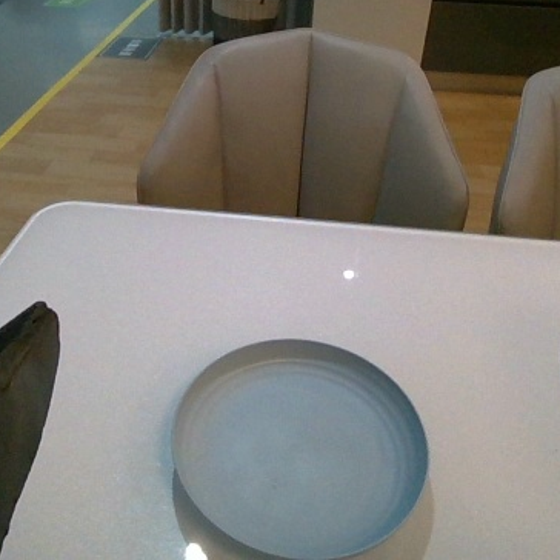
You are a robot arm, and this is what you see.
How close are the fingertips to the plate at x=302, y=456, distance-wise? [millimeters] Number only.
421

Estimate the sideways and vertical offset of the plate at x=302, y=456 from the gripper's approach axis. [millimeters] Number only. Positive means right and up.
(32, -346)

